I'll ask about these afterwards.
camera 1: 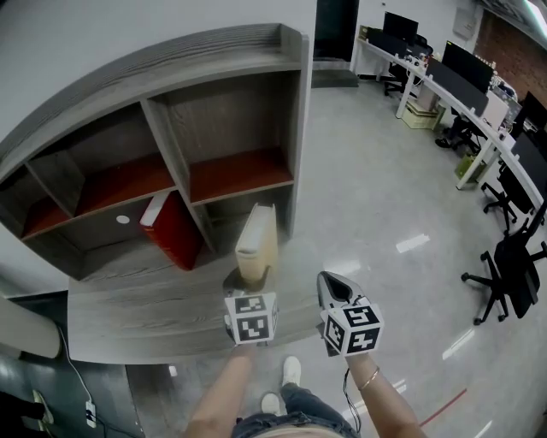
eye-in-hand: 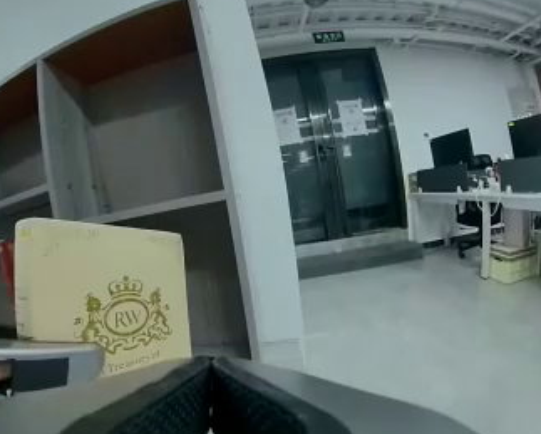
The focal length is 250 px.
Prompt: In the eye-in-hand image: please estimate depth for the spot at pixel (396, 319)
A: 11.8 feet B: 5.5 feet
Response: B

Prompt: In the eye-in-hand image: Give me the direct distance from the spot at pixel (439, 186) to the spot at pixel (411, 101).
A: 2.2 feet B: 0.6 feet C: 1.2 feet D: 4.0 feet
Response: D

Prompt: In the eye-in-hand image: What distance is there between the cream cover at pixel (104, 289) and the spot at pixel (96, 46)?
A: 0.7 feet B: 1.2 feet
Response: B

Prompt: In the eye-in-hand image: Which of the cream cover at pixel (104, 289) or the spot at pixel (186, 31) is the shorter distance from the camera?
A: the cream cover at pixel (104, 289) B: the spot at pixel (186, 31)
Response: A

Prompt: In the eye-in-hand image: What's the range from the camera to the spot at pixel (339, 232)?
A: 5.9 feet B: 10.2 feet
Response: B

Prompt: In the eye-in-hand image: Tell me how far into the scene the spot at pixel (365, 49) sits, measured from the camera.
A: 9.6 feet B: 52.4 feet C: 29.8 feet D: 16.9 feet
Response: A

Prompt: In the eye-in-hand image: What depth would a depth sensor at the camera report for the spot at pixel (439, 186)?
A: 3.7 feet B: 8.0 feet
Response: B

